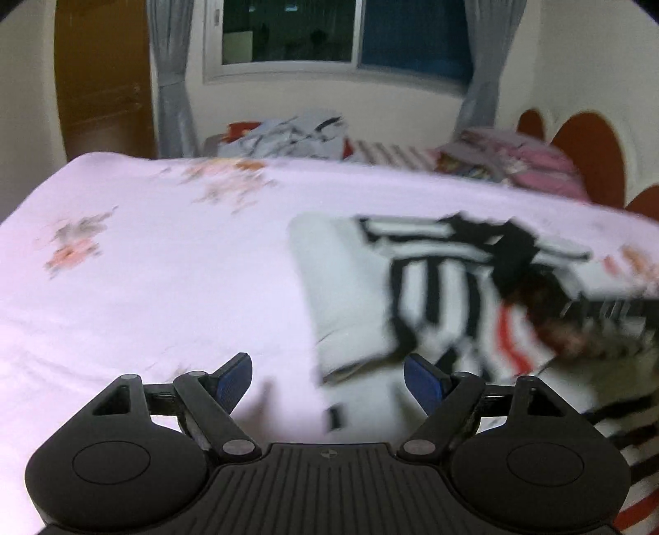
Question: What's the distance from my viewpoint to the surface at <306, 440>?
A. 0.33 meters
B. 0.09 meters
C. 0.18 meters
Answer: C

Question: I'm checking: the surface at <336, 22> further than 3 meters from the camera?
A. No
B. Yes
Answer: A

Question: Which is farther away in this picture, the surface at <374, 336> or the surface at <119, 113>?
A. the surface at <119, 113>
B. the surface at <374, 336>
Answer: A

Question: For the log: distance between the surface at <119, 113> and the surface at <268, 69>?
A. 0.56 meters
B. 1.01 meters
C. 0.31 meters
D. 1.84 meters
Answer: B

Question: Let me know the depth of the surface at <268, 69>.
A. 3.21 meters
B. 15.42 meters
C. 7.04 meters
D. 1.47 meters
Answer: D

